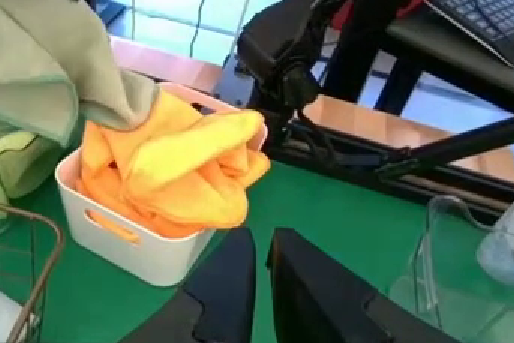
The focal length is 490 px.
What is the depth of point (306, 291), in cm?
7.5
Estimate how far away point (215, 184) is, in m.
0.426
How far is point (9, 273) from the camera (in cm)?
42.8
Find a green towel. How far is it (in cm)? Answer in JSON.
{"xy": [15, 42], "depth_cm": 38.3}
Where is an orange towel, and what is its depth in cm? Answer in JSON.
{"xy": [170, 171], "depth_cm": 37.8}
